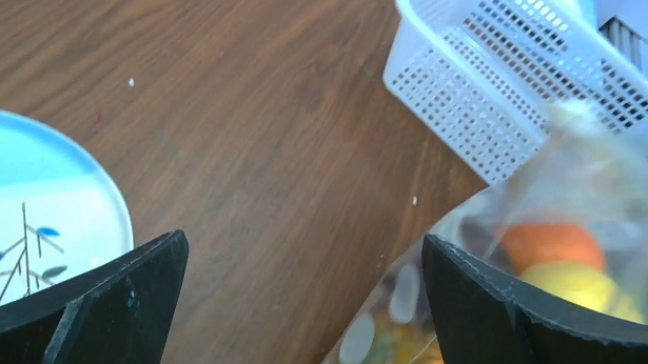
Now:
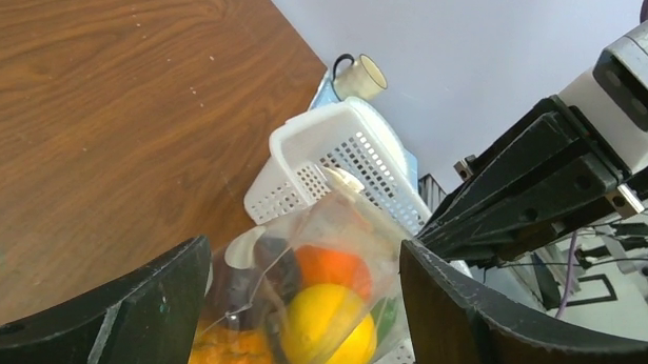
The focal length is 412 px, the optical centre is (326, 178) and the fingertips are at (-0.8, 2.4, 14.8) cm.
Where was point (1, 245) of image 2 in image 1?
[173, 145]
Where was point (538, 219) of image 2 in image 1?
out of view
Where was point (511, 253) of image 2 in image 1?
out of view
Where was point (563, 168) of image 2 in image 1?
out of view
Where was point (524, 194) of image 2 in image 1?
out of view
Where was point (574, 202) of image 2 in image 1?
out of view
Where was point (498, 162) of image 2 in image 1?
out of view
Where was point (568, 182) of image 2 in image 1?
out of view
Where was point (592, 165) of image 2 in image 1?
out of view
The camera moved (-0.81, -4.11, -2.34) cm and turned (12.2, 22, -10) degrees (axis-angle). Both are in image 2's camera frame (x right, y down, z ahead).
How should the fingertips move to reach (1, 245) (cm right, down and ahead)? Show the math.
In image 1: (173, 145)
Lens distortion: small
With the camera's turn undone = (173, 145) rotated by (-12.2, -22, 10) degrees = (-46, 187)
Disparity in y = 187 - 245 = -58 px
Pixels from centre = 187 - 178 = 9 px
Depth = (focal length * move down - pixels from centre * move ahead) / disparity = (412 * (-4.11) - 9 * (-2.34)) / (-58) = (-1693.32 - (-21.06)) / (-58) = -1672.26 / (-58) = 28.8 cm
Right of the camera ≈ -23.0 cm
Down from the camera ≈ 4.8 cm
Offset = (right, down, depth) - fingertips = (-23.0, 4.8, 28.8) - (-0.8, 2.4, 14.8) = (-22.2, 2.4, 14.0) cm
Is that point where the fingertips would close? no
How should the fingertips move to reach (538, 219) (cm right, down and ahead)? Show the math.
In image 1: out of view, so can't triangulate
Estimated depth ≈ 23.0 cm
Right of the camera ≈ 12.0 cm
Down from the camera ≈ 2.3 cm
Offset = (right, down, depth) - fingertips = (12.0, 2.3, 23.0) - (-0.8, 2.4, 14.8) = (12.8, -0.1, 8.2) cm
Is that point where the fingertips would close? no
